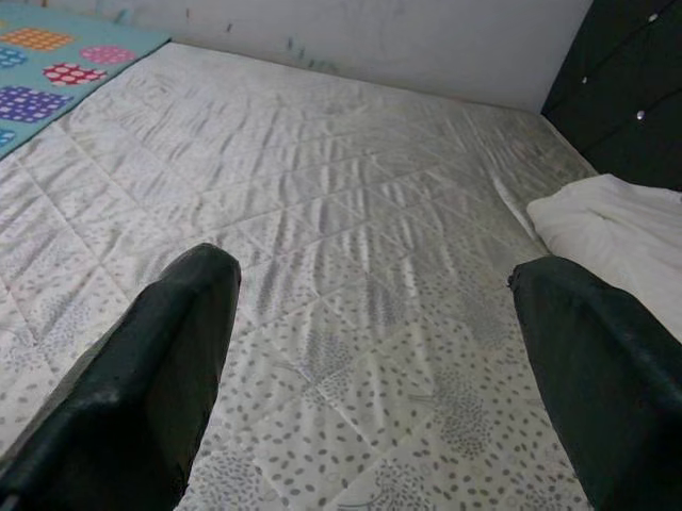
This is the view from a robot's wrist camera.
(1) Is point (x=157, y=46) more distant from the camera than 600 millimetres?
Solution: Yes.
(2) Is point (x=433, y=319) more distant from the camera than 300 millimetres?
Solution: Yes.
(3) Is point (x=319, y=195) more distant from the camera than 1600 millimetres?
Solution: No.
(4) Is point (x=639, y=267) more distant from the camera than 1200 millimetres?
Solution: No.
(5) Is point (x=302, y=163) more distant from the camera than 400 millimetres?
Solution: Yes.
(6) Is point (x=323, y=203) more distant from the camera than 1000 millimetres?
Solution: No.
